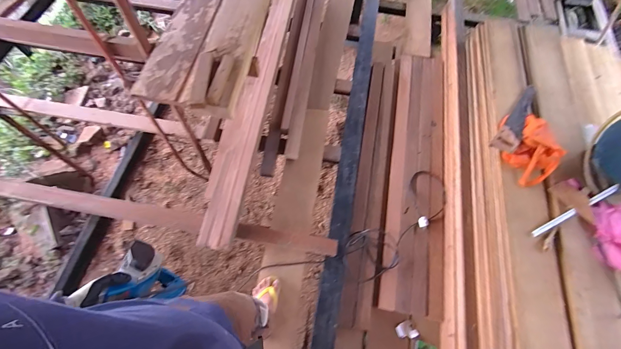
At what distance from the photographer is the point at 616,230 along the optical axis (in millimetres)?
1128

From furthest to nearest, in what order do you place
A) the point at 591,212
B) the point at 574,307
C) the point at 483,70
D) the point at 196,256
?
the point at 196,256 → the point at 483,70 → the point at 591,212 → the point at 574,307

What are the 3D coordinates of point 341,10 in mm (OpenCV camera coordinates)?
(225, -1205, 2069)

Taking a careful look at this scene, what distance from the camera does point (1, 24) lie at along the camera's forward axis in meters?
1.113

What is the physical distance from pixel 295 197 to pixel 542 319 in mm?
1105

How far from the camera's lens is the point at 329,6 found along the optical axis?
2110mm

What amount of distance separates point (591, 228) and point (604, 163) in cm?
31.0

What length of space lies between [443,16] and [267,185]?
1984 millimetres

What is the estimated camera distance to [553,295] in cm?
108.0

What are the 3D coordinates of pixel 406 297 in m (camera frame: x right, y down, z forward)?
(0.451, 0.578, 1.323)

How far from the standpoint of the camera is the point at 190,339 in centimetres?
29.8

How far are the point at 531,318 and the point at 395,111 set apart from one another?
4.093 feet

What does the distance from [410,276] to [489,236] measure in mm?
391

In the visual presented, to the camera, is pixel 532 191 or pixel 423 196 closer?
pixel 532 191

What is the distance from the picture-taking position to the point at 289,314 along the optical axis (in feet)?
4.128

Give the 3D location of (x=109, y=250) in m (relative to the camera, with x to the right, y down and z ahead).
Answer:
(-1.608, 0.613, 2.259)

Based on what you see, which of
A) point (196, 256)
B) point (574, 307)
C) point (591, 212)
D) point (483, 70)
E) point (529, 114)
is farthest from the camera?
point (196, 256)

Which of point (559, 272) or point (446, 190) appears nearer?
point (559, 272)

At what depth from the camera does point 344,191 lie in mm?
1454

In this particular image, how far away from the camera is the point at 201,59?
977 millimetres

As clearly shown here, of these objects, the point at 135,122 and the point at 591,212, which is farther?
the point at 135,122

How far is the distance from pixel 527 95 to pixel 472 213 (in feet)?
2.235

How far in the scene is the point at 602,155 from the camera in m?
1.231
